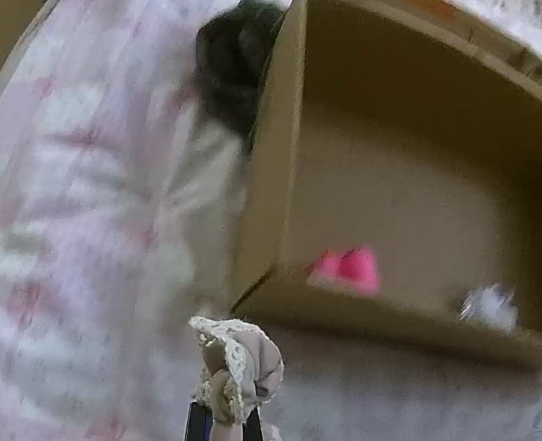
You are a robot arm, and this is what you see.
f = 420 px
Prompt: What depth would a depth sensor at the camera report for the point at (513, 275)?
Options: 315 millimeters | 173 millimeters
Response: 315 millimeters

Prompt: How far off is the point at (397, 376) from the point at (483, 62)?
Options: 215 millimeters | 31 millimeters | 59 millimeters | 112 millimeters
Response: 215 millimeters

Prompt: Distance of the point at (483, 62) from the lens?
Options: 250 millimeters | 519 millimeters
Response: 250 millimeters

Prompt: Next: the point at (32, 99) or the point at (397, 376), which is closer to the camera?
Options: the point at (397, 376) | the point at (32, 99)
Response: the point at (397, 376)

Prompt: Could you estimate how far the point at (118, 306) is from the camera?
Options: 299 millimeters | 210 millimeters
Response: 210 millimeters

Prompt: Under 40 millimeters from the camera, the point at (212, 339)?
Options: Yes | No
Response: No

Prompt: Work out how far the point at (81, 234) is from the camera's viewpoint.
Options: 720 millimeters | 127 millimeters | 226 millimeters | 404 millimeters
Response: 226 millimeters

